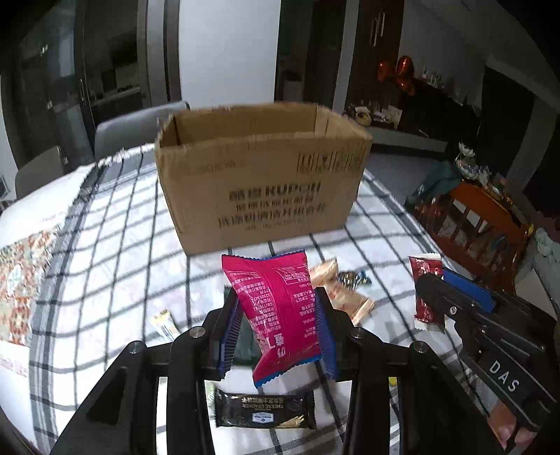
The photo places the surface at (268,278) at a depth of 4 in.
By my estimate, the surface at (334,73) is 81 in from the camera.
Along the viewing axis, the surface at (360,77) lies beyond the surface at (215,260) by 60 in.
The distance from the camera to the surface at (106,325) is 7 in.
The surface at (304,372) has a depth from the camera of 7 in.
